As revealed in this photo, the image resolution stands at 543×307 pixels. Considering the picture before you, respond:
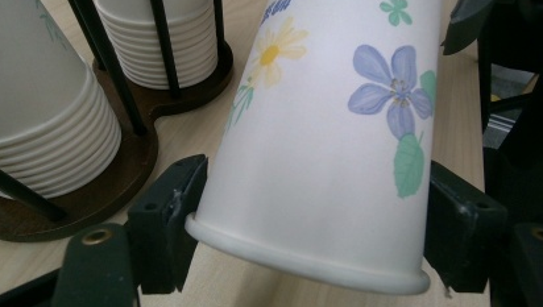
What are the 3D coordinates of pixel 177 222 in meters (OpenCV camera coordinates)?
(-0.023, 0.017, 0.070)

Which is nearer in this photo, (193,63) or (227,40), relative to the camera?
(193,63)

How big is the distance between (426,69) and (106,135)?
160 millimetres

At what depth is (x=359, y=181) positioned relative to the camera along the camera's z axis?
53 millimetres

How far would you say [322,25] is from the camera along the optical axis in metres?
0.06

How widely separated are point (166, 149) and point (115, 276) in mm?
151

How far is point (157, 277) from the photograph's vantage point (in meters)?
0.07

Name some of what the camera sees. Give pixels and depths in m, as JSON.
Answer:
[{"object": "white paper cup", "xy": [324, 148], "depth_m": 0.053}]

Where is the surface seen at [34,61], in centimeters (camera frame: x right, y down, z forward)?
(-9.3, -3.6, 11.3)

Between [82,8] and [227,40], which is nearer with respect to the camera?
[82,8]

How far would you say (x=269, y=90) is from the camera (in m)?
0.06

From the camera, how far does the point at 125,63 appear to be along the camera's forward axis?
0.650 feet

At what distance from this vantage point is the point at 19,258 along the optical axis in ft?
0.47

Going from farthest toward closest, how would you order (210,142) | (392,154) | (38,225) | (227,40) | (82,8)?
(227,40) → (210,142) → (38,225) → (82,8) → (392,154)

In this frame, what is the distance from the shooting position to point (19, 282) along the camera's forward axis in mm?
139

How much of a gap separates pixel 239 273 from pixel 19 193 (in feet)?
0.35

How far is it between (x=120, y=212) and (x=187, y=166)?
0.10m

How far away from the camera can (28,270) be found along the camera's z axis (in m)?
0.14
